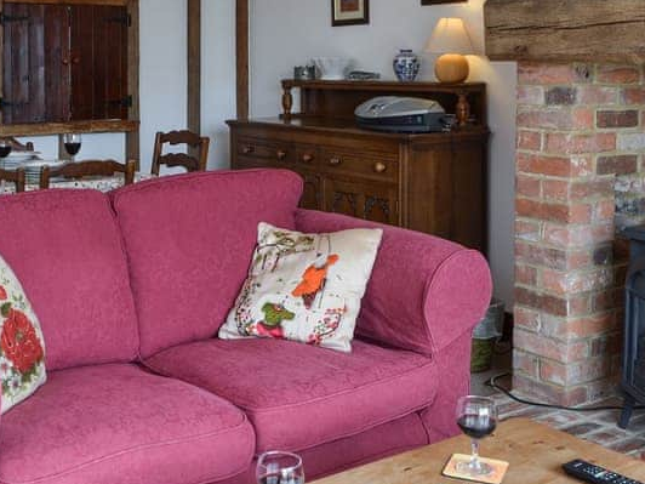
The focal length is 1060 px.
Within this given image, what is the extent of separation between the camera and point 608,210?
157 inches

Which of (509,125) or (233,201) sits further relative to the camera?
(509,125)

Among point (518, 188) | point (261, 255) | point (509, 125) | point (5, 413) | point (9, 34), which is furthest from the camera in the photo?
point (9, 34)

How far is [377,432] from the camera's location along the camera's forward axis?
3.03m

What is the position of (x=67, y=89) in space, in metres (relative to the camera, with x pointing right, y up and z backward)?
(-1.55, 0.93, -6.40)

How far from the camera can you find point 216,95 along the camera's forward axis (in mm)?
6929

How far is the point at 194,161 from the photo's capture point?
5049mm

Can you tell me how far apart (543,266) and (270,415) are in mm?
1654

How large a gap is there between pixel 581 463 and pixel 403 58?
340 centimetres

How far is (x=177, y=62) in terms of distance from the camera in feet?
22.3

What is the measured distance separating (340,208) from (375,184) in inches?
12.9

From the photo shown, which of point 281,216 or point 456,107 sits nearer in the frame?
point 281,216

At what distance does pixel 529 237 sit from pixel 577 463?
1798mm

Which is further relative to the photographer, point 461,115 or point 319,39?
point 319,39

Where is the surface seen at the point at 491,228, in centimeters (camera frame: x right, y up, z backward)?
(81, 6, -512)

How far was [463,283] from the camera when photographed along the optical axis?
318 cm

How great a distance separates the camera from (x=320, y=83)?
592 cm

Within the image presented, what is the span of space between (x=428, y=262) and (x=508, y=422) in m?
0.67

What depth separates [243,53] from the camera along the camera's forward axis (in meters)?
6.90

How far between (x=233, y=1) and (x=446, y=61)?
226 centimetres

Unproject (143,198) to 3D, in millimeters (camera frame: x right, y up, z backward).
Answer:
(-560, 137, -3304)

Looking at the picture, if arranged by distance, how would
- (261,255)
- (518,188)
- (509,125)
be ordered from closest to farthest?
(261,255) < (518,188) < (509,125)

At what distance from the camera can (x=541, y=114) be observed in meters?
3.93
